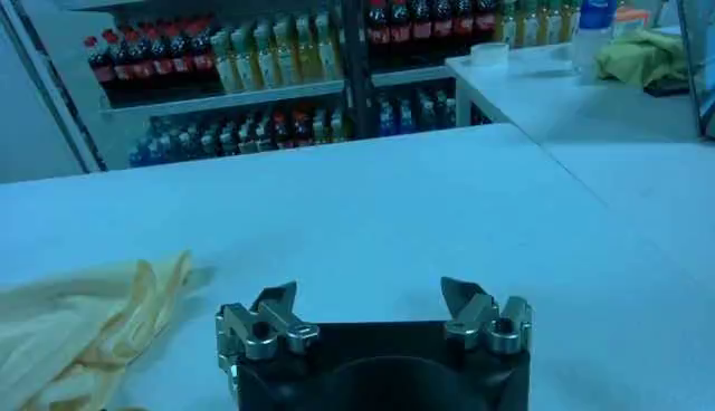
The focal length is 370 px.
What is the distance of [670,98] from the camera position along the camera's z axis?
0.624 metres

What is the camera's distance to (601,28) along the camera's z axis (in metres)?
0.728
